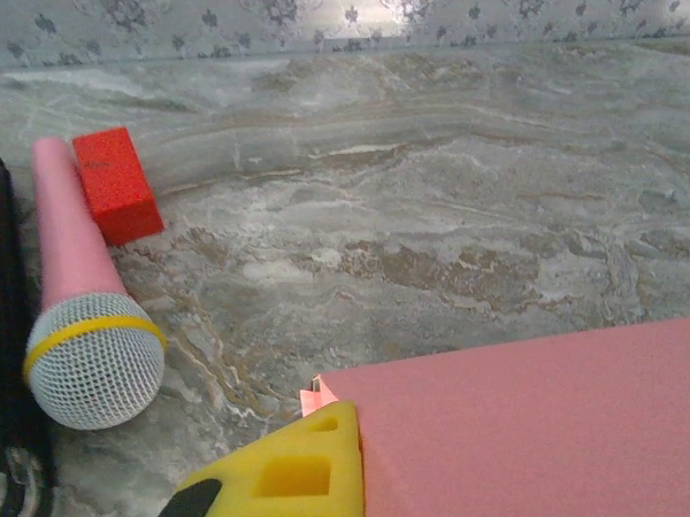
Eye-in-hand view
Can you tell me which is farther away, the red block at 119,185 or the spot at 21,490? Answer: red block at 119,185
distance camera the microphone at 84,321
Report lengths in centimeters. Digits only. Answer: 17.6
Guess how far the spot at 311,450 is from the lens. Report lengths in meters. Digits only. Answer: 0.071
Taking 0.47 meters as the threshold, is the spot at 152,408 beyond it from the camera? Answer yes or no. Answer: no
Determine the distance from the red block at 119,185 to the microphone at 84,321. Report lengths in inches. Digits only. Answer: 3.6
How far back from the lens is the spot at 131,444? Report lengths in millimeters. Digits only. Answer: 200
